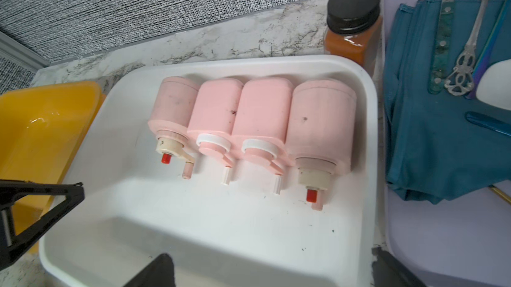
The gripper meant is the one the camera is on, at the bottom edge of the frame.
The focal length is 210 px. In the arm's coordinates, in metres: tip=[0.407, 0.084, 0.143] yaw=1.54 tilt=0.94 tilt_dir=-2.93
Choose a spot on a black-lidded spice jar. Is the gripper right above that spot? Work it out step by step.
Black-lidded spice jar: pixel (351, 25)
Where the gripper would land: (312, 261)
Error right in the image ~ 0.059 m
Error up in the image ~ 0.170 m
Image right, in the arm's axes = (cos(yaw), sin(yaw)) = (cos(1.54), sin(1.54)) = (0.031, 1.000)
Image up, in the arm's axes = (-sin(yaw), cos(yaw)) = (-1.000, 0.031)
Move = error right * image right + error up * image up = 0.059 * (0.031, 1.000) + 0.170 * (-1.000, 0.031) = (-0.168, 0.064) m
Target = tip + move = (0.407, 0.084) + (-0.168, 0.064) = (0.239, 0.148) m
Length of the move = sqrt((-0.168)**2 + 0.064**2) = 0.180 m
Lined up (within 0.02 m)? 0.180 >= 0.02, so no
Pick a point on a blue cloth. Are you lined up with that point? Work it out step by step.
Blue cloth: pixel (447, 131)
Where the gripper would land: (312, 261)
Error right in the image ~ 0.135 m
Error up in the image ~ 0.103 m
Image right, in the arm's axes = (cos(yaw), sin(yaw)) = (cos(1.54), sin(1.54)) = (0.031, 1.000)
Image up, in the arm's axes = (-sin(yaw), cos(yaw)) = (-1.000, 0.031)
Move = error right * image right + error up * image up = 0.135 * (0.031, 1.000) + 0.103 * (-1.000, 0.031) = (-0.099, 0.138) m
Target = tip + move = (0.407, 0.084) + (-0.099, 0.138) = (0.308, 0.222) m
Length of the move = sqrt((-0.099)**2 + 0.138**2) = 0.170 m
Lined up (within 0.02 m)? 0.170 >= 0.02, so no
